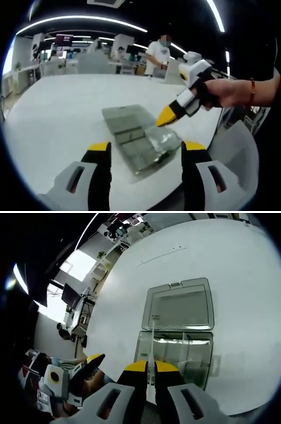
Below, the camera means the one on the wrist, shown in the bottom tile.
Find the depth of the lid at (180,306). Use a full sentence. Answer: The distance from the camera to the lid at (180,306) is 201 millimeters.
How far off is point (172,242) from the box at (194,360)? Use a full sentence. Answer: From the box at (194,360) to point (172,242) it is 565 millimeters.
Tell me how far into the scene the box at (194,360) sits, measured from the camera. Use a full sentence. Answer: The distance between the lens and the box at (194,360) is 167 millimeters.
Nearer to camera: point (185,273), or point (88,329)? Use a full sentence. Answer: Out of point (185,273) and point (88,329), closest to the camera is point (185,273).
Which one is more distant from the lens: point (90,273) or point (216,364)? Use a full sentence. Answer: Seen from the camera, of point (90,273) and point (216,364) the further one is point (90,273).
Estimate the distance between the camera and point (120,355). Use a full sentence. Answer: The picture puts point (120,355) at a depth of 302 millimeters.
